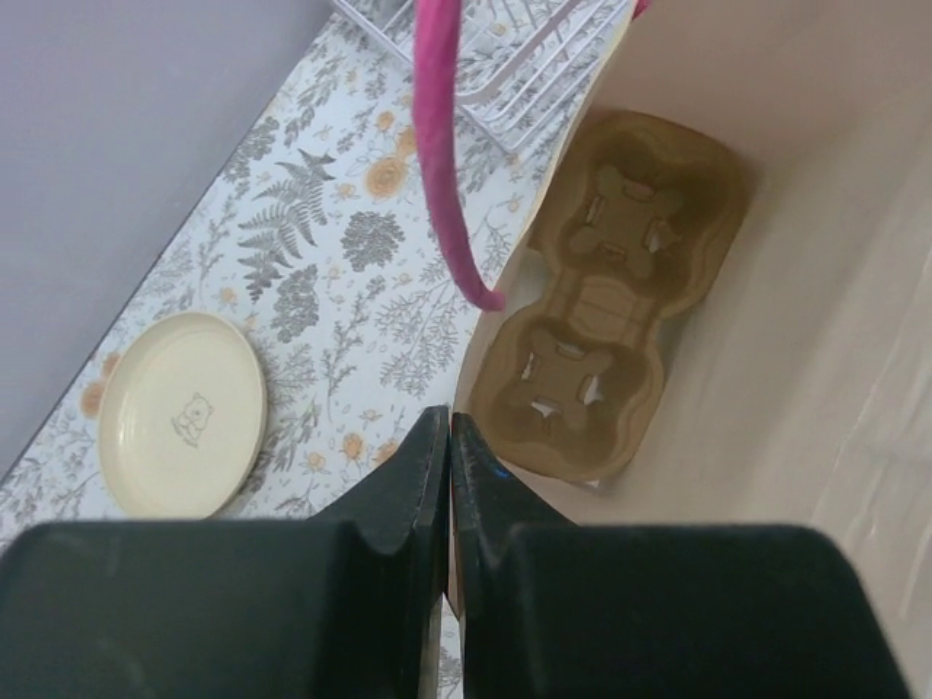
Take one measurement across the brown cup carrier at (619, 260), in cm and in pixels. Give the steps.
Actual size ≈ 20.3 cm
Edges: (524, 468), (681, 127)
Apparent size = √((681 - 524)² + (468 - 127)²) = 375 px
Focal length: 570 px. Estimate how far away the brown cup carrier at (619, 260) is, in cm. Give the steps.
Depth = focal length · actual size / apparent size = 570 · 20.3 / 375 = 30.9 cm
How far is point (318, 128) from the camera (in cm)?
55.4
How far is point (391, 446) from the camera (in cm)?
45.6
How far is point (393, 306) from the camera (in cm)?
48.1
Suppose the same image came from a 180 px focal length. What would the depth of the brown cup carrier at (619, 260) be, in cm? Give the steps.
Depth = focal length · actual size / apparent size = 180 · 20.3 / 375 = 9.7 cm
